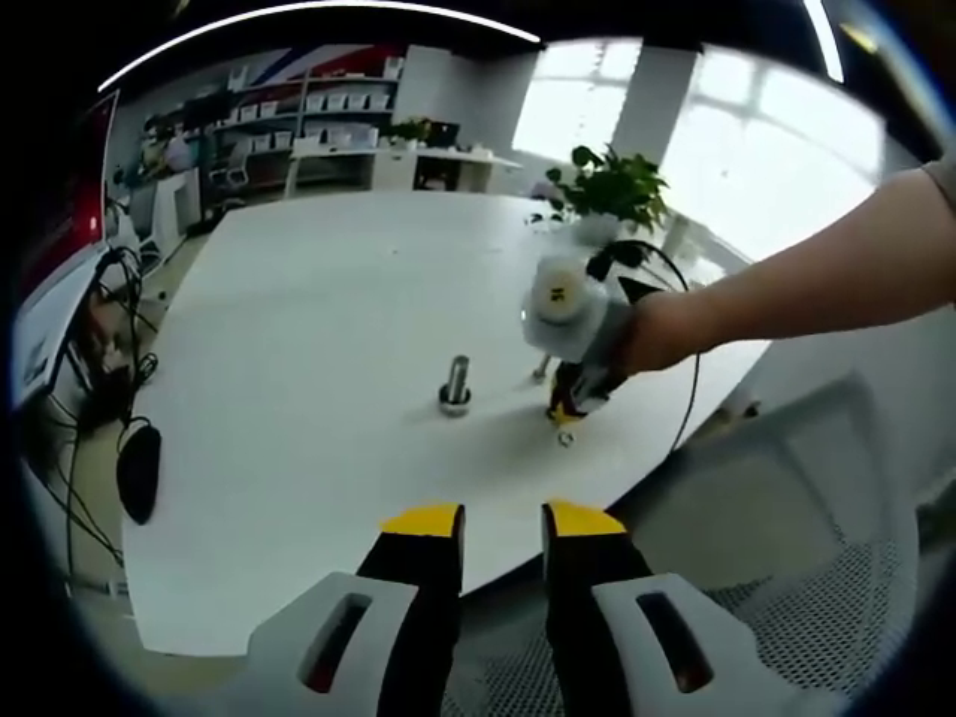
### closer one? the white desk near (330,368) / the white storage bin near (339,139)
The white desk

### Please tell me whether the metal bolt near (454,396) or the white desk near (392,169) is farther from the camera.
The white desk

